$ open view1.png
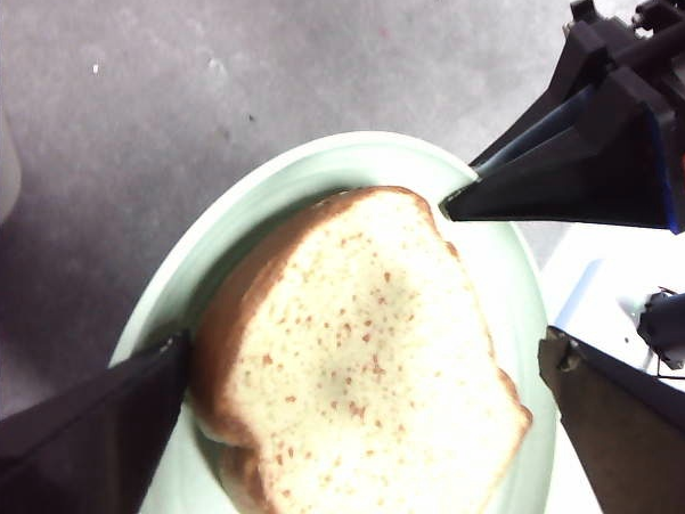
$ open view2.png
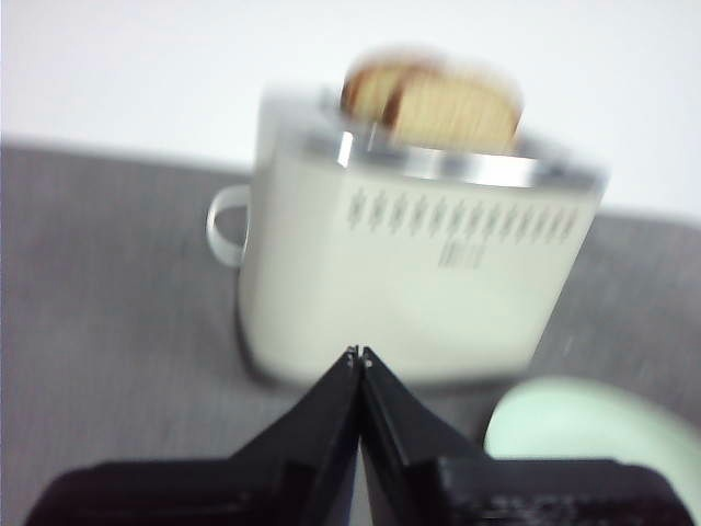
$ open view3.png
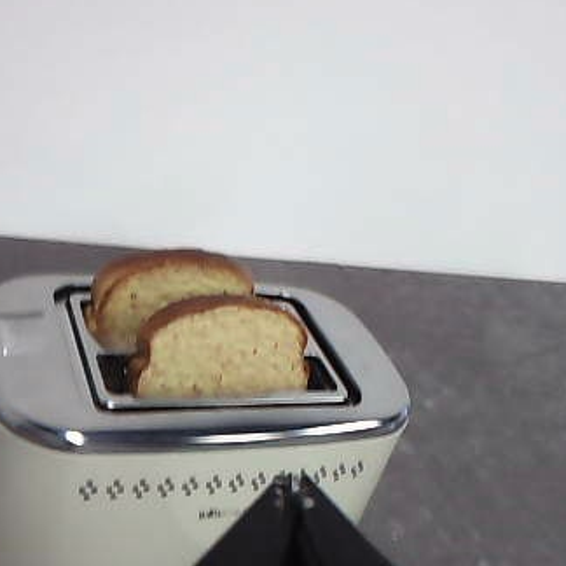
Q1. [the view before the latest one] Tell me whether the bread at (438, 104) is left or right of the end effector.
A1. right

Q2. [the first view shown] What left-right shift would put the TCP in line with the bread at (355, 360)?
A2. left 3 millimeters

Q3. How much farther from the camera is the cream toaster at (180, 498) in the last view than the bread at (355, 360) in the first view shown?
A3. 306 millimeters

